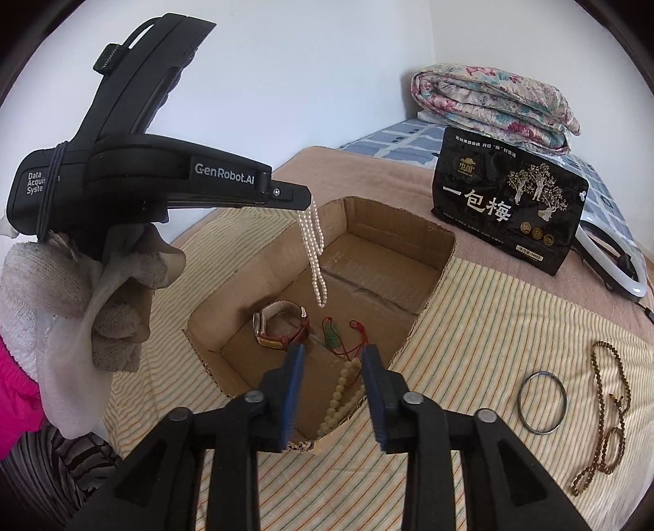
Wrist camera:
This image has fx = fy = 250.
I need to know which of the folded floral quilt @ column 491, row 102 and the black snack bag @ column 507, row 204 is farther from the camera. the folded floral quilt
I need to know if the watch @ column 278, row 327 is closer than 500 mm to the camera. yes
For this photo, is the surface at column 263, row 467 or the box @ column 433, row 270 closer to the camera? the surface at column 263, row 467
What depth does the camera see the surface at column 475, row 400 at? approx. 186 mm
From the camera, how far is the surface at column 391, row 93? approx. 777 mm
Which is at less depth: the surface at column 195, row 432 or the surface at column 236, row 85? the surface at column 195, row 432
